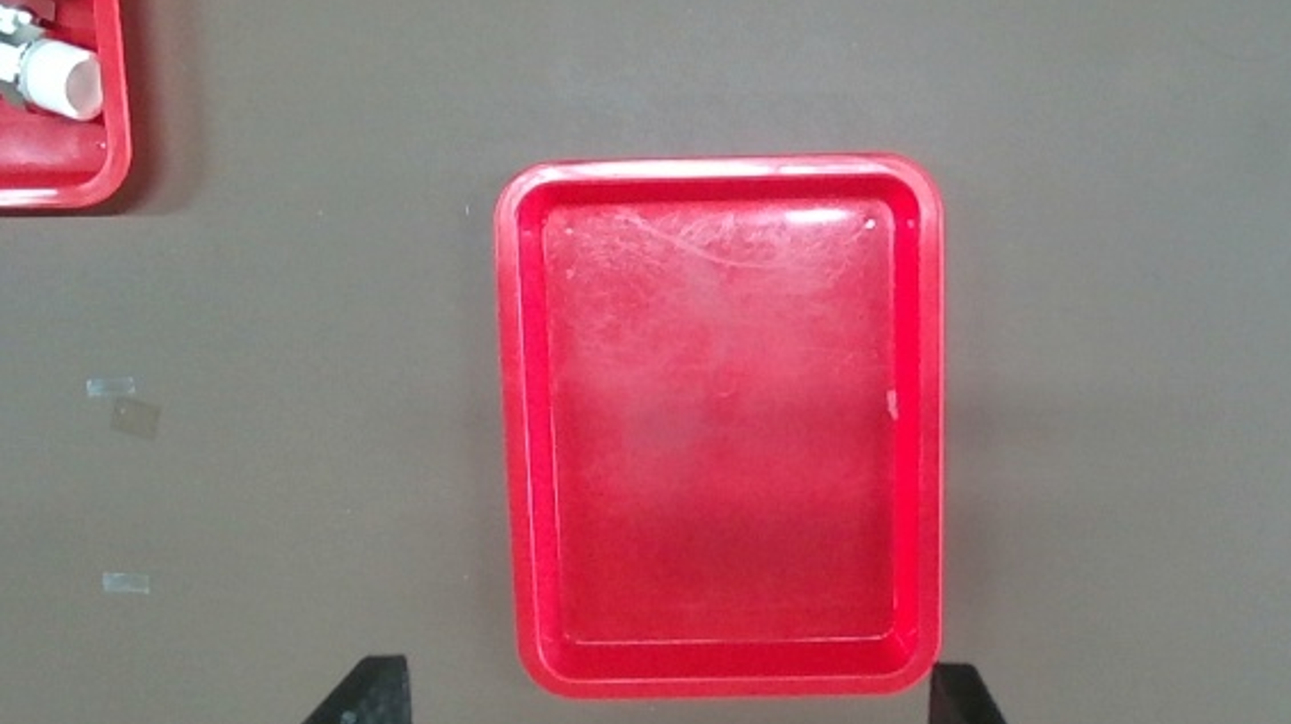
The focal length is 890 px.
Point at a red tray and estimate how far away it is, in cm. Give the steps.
Pixel: (723, 323)
Edge pixels: (717, 162), (726, 694)
Span in pixels = sqrt((726 - 717)^2 + (694 - 162)^2) = 532 px
Physical span: about 32.9 cm
Distance = focal length * physical span / span in pixels = 890 * 32.9 / 532 = 55.0 cm
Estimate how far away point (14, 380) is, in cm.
57.0
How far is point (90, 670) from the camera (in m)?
0.592
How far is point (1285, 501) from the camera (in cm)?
56.4
